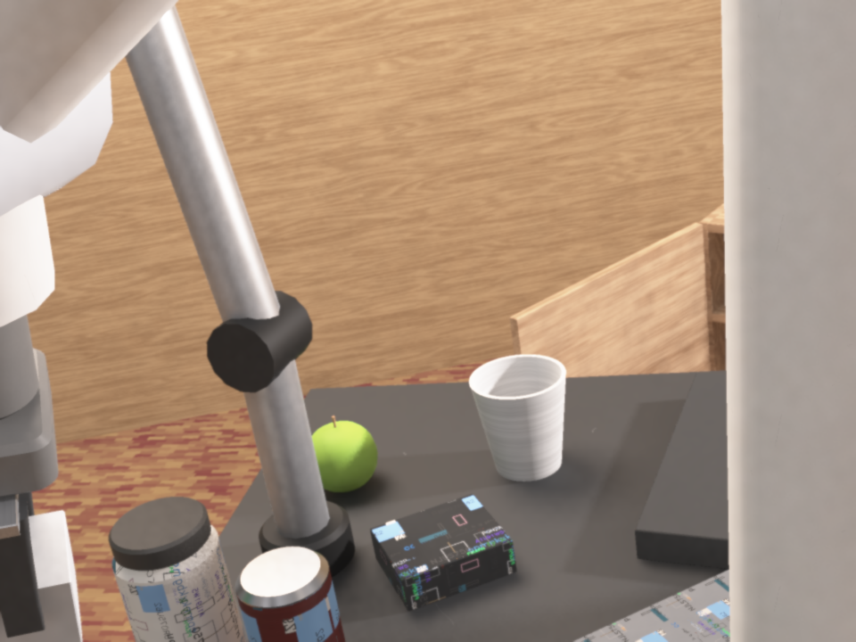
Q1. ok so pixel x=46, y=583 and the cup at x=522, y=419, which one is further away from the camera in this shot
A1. The cup at x=522, y=419 is further.

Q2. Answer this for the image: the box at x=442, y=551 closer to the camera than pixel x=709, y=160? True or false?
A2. True

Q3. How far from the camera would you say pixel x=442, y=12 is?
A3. Pixel x=442, y=12 sits about 2.737m away.

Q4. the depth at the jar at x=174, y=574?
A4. Roughly 0.631m.

